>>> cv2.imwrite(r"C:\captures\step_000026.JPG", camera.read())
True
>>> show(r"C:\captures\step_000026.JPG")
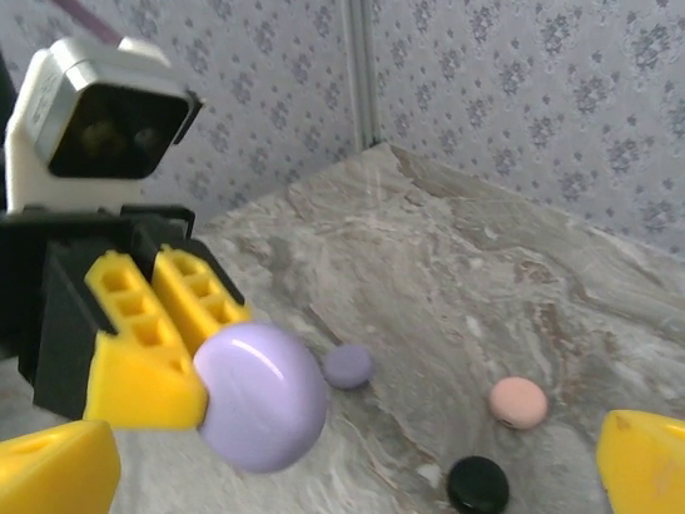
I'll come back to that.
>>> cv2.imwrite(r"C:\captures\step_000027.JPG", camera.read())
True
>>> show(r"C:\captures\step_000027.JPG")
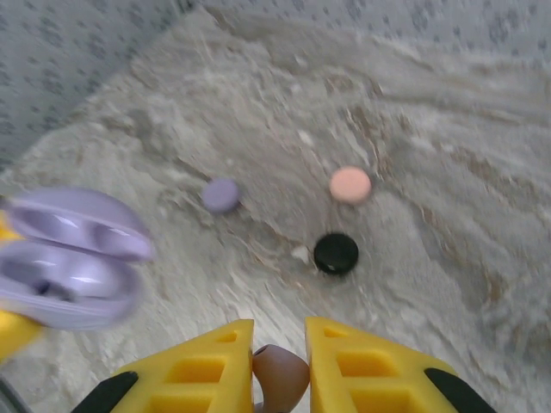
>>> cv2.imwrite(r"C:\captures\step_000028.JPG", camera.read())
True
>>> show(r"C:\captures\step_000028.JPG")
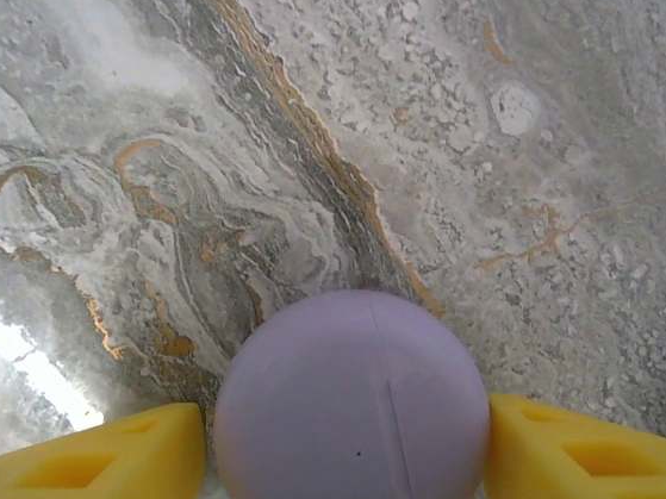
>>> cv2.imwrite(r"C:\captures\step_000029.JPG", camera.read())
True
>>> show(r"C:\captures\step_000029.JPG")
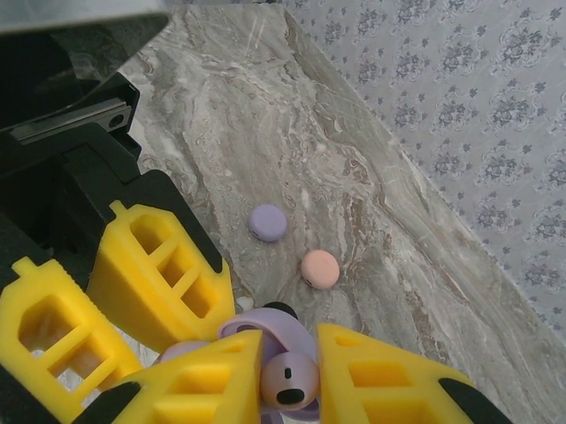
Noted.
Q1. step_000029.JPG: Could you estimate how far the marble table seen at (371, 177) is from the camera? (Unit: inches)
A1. 22.4in.

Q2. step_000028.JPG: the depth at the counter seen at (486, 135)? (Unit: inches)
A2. 3.7in.

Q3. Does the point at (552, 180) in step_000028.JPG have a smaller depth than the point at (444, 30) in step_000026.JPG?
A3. Yes.

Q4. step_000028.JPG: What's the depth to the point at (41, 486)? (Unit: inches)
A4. 2.6in.

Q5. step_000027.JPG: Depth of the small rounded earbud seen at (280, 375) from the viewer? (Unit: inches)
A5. 3.3in.

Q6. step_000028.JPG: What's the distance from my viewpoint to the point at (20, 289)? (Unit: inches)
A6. 3.5in.

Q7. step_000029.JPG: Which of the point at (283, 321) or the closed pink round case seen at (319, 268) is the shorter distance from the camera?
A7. The point at (283, 321).

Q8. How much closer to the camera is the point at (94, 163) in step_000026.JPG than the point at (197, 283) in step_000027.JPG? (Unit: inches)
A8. 8.5in.

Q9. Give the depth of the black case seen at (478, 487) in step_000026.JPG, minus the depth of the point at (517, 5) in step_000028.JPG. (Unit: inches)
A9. 11.2in.

